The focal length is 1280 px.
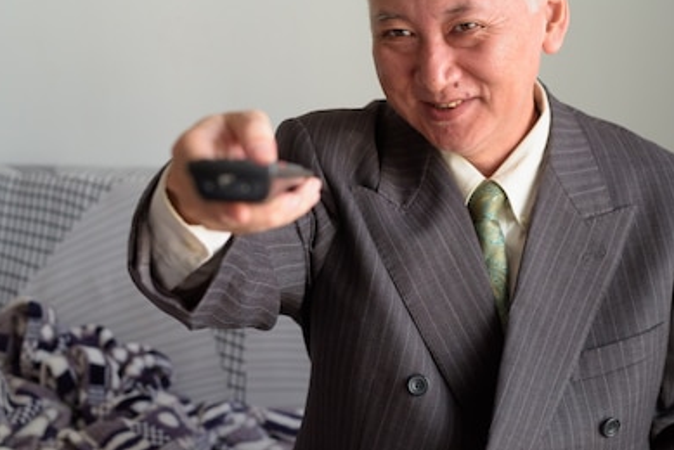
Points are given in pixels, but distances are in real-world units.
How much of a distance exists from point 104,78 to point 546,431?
140cm

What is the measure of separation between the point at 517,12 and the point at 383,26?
0.13 m

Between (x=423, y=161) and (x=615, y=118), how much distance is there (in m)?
1.06

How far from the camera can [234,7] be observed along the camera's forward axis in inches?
93.1

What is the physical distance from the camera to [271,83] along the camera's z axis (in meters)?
2.39

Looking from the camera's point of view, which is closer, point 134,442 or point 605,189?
point 605,189

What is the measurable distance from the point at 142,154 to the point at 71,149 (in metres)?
0.14

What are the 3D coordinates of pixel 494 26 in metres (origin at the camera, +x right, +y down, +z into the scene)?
(0.15, -0.19, 1.24)

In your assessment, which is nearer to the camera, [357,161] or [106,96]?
[357,161]

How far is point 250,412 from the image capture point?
84.8 inches

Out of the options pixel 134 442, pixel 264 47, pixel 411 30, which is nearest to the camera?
pixel 411 30

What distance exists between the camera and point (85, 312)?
224 cm

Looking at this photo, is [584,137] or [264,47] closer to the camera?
[584,137]

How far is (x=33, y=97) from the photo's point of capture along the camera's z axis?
97.1 inches

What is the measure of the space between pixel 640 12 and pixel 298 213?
139 centimetres

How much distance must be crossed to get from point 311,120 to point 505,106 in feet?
0.71

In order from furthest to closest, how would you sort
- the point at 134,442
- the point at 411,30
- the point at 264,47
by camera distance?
the point at 264,47 → the point at 134,442 → the point at 411,30

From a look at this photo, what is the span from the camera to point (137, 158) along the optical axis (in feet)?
8.07

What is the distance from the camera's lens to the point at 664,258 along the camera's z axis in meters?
1.33

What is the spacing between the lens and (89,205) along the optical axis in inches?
89.2

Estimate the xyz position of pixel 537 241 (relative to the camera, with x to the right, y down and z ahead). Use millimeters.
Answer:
(205, 17, 1300)

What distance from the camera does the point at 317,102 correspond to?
2.38 metres

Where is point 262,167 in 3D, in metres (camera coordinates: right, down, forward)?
(-0.06, -0.04, 0.97)
